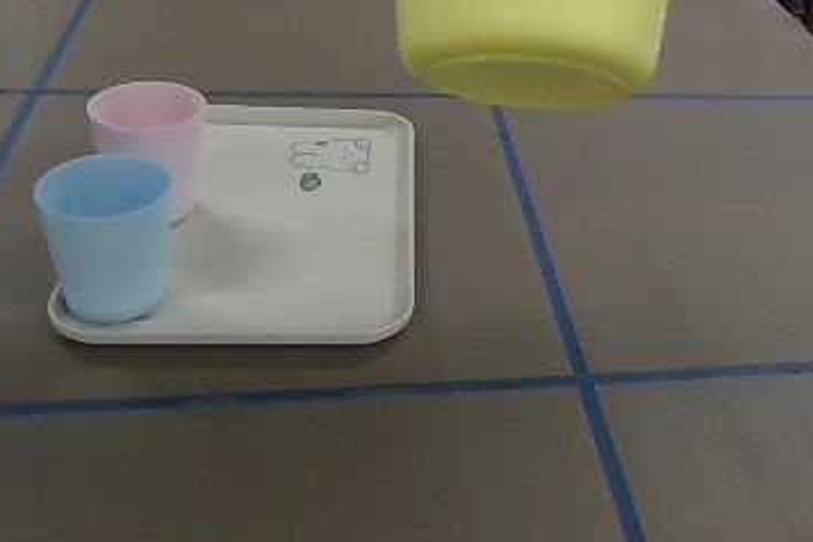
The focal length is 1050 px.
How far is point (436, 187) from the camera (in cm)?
83.6
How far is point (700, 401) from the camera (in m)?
0.640
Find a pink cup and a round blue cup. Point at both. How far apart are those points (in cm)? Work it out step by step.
Pink cup: at (140, 117), depth ≈ 76.9 cm
Round blue cup: at (105, 201), depth ≈ 66.4 cm
Gap in the image plane ≈ 5.7 cm
Depth gap = 76.9 - 66.4 = 10.5 cm
Total distance = sqrt(gap in the image plane^2 + depth gap^2) = sqrt(5.7^2 + 10.5^2) = 11.9 cm
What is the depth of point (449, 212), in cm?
80.7
